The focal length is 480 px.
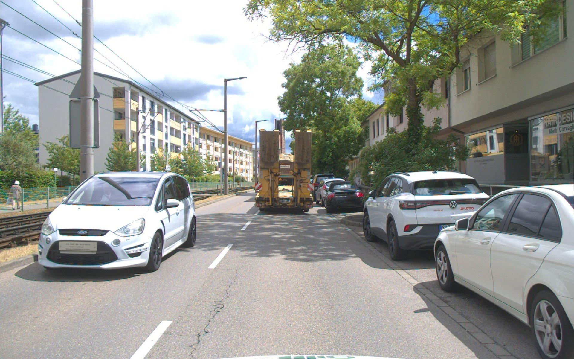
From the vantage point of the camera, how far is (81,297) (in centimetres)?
626

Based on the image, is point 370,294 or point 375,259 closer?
point 370,294

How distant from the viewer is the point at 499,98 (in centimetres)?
1729

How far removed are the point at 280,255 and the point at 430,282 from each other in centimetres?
340

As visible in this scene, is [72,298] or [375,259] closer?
[72,298]

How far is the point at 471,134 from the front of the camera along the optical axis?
21256 millimetres

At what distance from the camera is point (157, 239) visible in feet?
26.0

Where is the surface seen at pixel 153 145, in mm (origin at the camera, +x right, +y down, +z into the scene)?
(-21545, -4587, 75072)

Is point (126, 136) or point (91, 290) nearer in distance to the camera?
point (91, 290)

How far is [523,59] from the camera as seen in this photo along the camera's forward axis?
16.1 metres

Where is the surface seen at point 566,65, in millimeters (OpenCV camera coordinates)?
(7477, -2880, 13130)

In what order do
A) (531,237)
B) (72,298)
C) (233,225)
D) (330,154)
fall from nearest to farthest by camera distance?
(531,237), (72,298), (233,225), (330,154)

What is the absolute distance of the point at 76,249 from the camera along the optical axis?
7203mm

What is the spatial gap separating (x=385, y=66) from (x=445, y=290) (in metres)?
14.9

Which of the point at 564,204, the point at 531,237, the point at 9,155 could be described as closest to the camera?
the point at 564,204

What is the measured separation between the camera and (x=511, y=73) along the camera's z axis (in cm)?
1630

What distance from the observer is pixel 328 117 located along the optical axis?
4281 cm

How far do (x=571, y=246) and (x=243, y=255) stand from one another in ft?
21.7

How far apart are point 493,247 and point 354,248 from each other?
5.74 metres

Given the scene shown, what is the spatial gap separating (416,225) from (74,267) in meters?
5.57

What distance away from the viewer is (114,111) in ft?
211

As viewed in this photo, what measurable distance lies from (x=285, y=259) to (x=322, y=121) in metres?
34.7

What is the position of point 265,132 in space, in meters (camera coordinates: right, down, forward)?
(-1.13, -1.77, 20.39)
